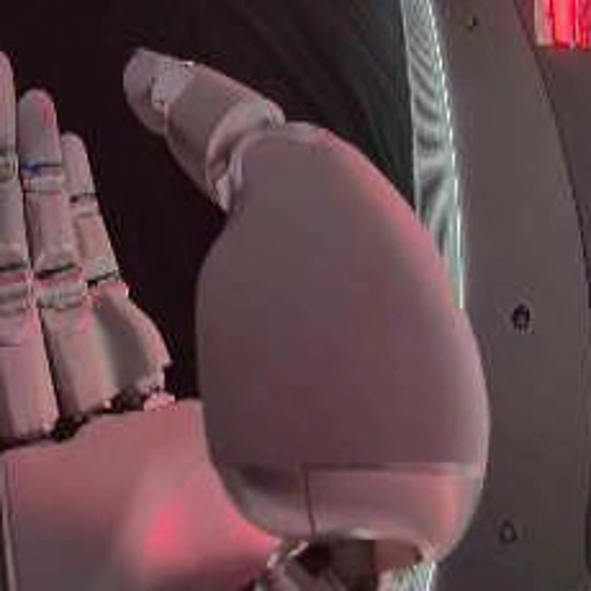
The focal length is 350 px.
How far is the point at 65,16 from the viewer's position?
0.24m

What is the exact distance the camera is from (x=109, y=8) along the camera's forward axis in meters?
0.28

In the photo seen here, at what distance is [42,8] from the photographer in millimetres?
219

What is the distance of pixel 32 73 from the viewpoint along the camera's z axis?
219mm
